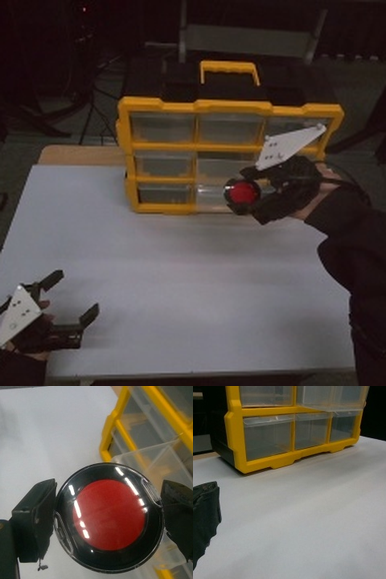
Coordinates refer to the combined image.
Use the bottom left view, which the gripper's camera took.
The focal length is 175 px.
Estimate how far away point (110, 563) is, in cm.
7.9
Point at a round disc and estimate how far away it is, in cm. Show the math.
Pixel: (109, 523)
Opposite edges: (55, 514), (162, 521)
Size in pixels = √((162 - 55)² + (521 - 514)²) = 107 px
True size ≈ 5.3 cm
Distance = focal length · true size / size in pixels = 175 · 5.3 / 107 = 8.7 cm
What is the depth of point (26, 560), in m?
0.070
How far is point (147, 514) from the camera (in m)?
0.083
